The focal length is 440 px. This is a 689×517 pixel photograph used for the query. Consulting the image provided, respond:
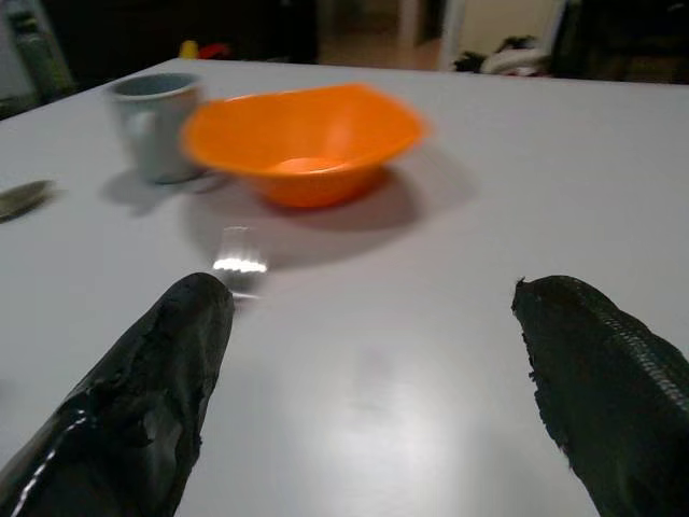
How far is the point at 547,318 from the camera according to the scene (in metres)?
0.088

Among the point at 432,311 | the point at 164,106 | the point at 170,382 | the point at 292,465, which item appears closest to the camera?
the point at 170,382

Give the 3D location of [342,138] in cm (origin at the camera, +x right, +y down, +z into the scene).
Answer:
(-0.4, -10.6, 39.3)

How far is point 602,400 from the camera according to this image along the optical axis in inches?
2.80

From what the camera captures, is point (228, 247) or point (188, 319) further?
point (228, 247)

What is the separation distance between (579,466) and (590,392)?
16mm

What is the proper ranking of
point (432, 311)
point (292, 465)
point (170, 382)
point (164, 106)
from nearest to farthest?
point (170, 382), point (292, 465), point (432, 311), point (164, 106)

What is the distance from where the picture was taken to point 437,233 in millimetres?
309

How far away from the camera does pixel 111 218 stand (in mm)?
341

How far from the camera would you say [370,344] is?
0.229 metres

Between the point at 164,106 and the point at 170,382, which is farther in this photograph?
the point at 164,106

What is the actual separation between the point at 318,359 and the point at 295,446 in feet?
0.159

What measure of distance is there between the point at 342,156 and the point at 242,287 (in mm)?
178

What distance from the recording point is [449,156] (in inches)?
15.82

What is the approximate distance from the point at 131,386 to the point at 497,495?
0.149 m

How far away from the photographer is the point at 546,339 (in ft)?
0.291

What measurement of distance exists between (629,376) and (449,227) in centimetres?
25.3

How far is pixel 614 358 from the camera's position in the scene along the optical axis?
0.069m

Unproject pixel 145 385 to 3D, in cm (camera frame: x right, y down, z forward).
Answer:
(-3.0, 1.9, 6.4)

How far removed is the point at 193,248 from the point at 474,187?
225mm

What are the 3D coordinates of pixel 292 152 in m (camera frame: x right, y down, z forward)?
(-0.050, -0.095, 0.399)

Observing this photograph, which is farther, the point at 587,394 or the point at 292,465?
the point at 292,465

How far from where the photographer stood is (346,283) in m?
0.270
